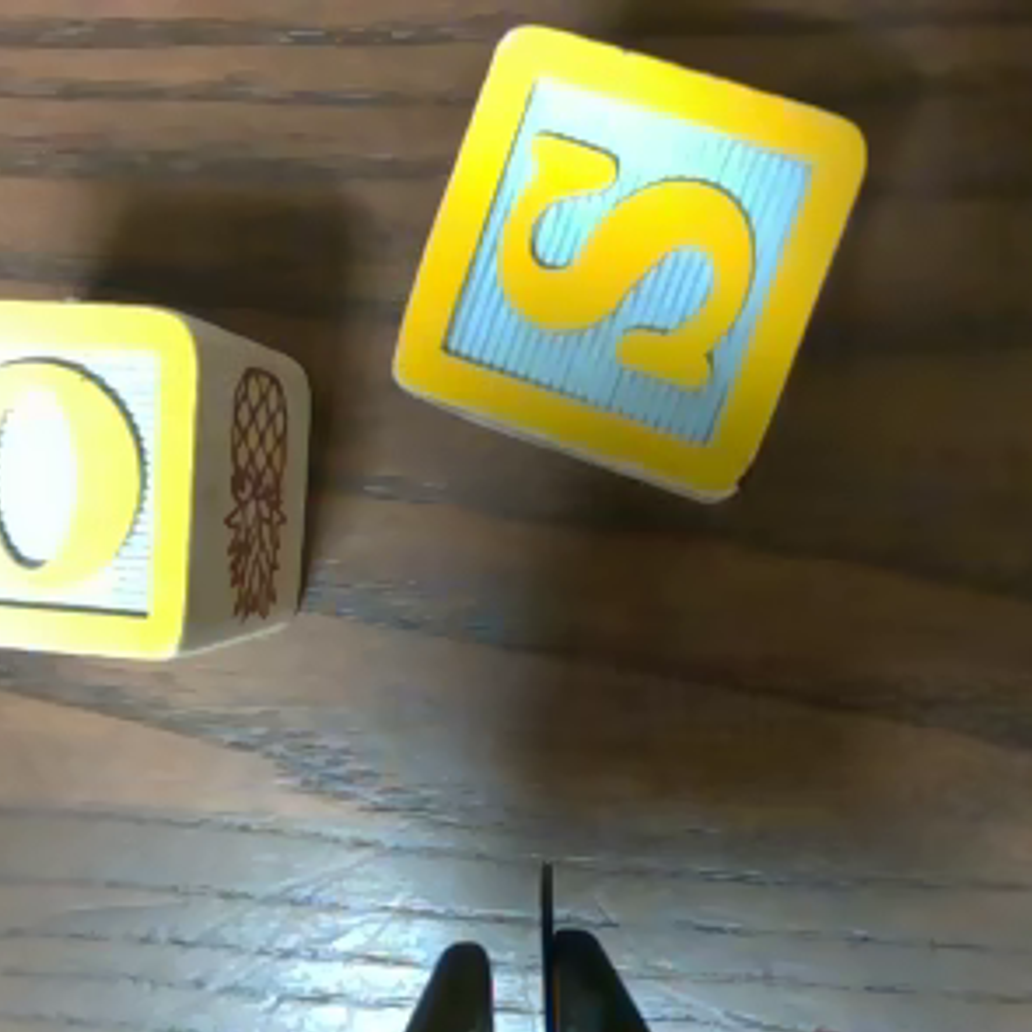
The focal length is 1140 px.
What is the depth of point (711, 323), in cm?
8.6
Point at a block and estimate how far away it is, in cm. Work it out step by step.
Location: (89, 425)
Endpoints: (80, 652), (96, 307)
Size in the image = sqrt((96 - 80)^2 + (652 - 307)^2) = 345 px
True size: about 2.9 cm
Depth = focal length * true size / size in the image = 1140 * 2.9 / 345 = 9.6 cm
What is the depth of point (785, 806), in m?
0.12
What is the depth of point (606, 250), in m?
0.09
